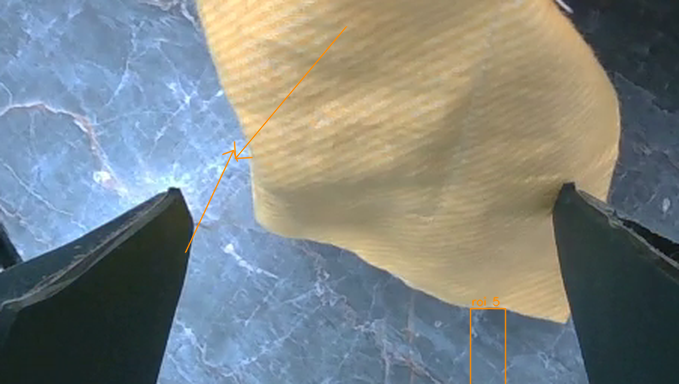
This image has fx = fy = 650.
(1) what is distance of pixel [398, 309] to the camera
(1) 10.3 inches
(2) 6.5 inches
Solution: 1
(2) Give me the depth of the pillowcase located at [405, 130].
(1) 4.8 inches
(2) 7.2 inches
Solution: 1
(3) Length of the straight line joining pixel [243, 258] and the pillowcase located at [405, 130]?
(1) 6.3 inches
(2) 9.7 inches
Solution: 1
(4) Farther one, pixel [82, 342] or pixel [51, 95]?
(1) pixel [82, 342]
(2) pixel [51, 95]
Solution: 2
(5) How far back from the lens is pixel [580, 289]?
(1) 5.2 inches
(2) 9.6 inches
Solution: 1
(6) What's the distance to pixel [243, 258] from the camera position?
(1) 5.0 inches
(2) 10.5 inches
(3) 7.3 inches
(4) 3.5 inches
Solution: 2
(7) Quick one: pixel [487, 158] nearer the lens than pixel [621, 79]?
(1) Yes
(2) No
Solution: 1
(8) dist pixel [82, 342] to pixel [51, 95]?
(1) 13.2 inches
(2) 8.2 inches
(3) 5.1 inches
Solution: 2
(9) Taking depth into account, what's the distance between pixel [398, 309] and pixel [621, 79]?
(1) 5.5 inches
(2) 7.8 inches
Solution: 1
